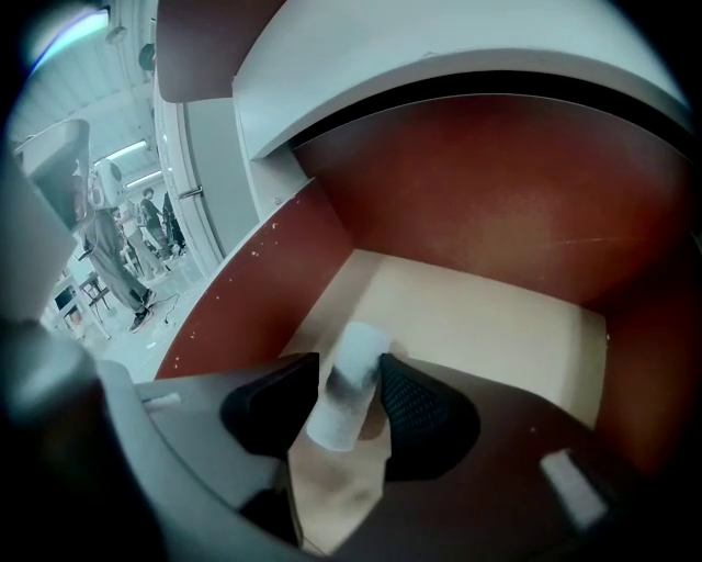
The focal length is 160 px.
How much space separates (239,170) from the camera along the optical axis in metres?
0.36

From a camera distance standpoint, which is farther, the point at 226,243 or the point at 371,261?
the point at 226,243

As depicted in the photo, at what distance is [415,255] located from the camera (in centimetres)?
16.1

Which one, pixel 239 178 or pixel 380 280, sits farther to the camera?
pixel 239 178

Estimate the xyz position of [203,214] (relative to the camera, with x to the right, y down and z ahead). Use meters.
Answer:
(-0.371, -0.161, 0.322)

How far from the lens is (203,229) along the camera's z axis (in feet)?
1.08

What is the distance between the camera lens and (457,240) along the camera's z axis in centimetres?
12.0

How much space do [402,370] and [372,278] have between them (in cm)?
11.1

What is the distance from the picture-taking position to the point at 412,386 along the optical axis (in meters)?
0.06

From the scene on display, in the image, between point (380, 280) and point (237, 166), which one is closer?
point (380, 280)

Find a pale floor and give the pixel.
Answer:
(494,319)

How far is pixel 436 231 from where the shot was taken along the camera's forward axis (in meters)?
0.13

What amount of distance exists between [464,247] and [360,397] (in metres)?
0.14

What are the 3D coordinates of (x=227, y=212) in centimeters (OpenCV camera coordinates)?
(-33.3, -17.9, 37.2)

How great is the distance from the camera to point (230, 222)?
15.17 inches

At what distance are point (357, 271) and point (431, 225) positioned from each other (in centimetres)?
9.4

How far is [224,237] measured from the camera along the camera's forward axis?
0.38m

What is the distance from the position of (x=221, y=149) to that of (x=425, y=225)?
20.74 inches

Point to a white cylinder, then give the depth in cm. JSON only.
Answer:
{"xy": [346, 390], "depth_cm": 9.3}
